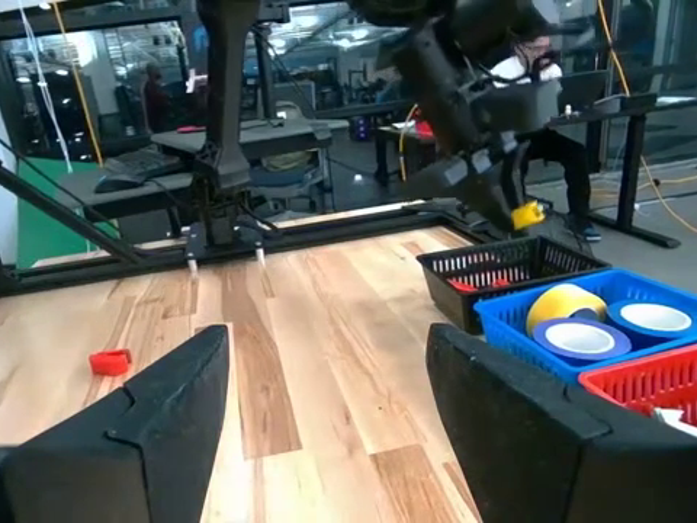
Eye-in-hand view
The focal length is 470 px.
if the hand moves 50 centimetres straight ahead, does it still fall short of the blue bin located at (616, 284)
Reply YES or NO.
NO
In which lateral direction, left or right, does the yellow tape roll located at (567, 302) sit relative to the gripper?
right
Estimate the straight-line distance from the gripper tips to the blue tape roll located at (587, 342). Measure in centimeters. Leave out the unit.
30.6
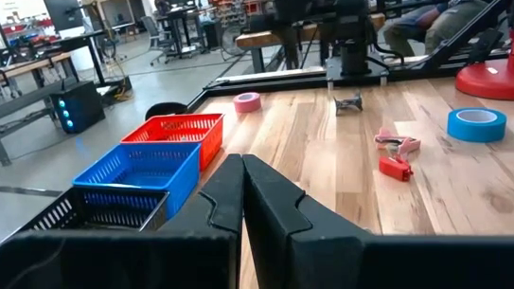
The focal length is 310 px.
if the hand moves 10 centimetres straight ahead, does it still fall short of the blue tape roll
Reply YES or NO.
YES
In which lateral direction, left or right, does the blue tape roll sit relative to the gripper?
right
